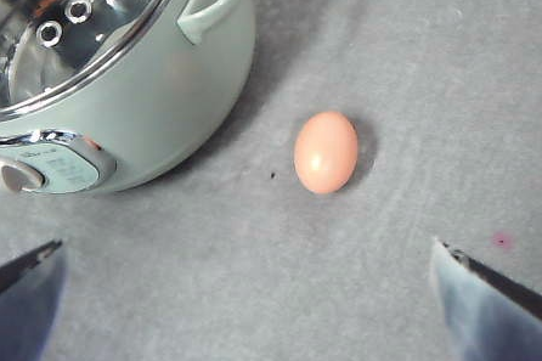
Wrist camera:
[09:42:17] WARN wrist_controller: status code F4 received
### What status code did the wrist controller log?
The wrist controller logged status code F4.

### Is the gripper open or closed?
The gripper is open.

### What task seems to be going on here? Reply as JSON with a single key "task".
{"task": "picking up the egg, probably to put it in the pot"}

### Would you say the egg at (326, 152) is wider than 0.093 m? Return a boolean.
false

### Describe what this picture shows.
A brown egg lies on a grey surface near a pale green pot with a control knob, with the two jaws of a gripper at the lower edges.

